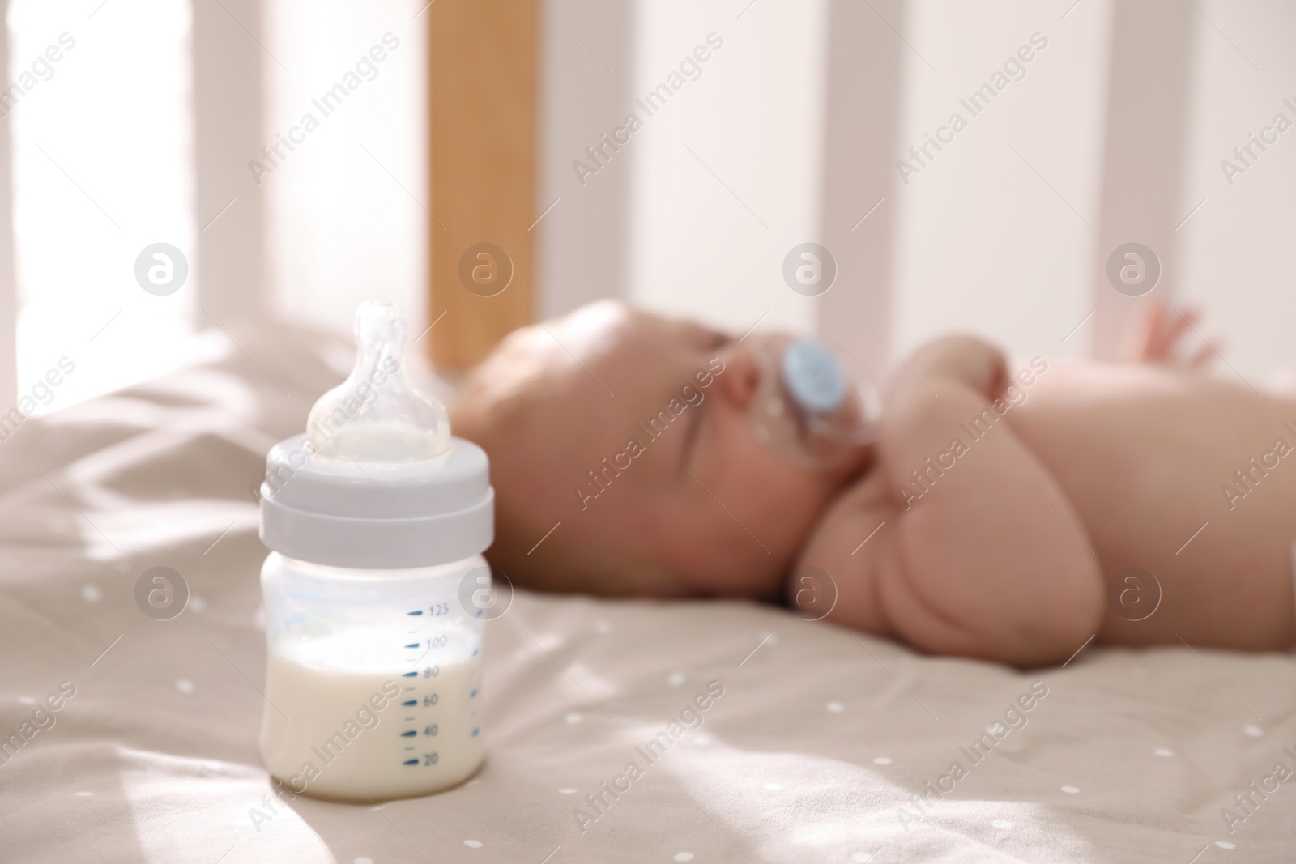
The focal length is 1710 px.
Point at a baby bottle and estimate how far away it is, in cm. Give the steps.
Location: (373, 587)
Edges: (369, 797), (381, 307)
Apparent span = sqrt((381 - 369)^2 + (797 - 307)^2) = 490 px
True span: about 12.7 cm
Distance = focal length * true span / apparent span = 1710 * 12.7 / 490 = 44.3 cm
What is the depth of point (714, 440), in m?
0.62
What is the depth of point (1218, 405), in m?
0.62
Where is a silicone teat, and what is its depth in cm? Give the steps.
Location: (379, 402)
Edges: (375, 304), (381, 461)
Apparent span = sqrt((381 - 375)^2 + (461 - 304)^2) = 157 px
True span: about 4.1 cm
Distance = focal length * true span / apparent span = 1710 * 4.1 / 157 = 44.7 cm
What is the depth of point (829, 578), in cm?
61.4
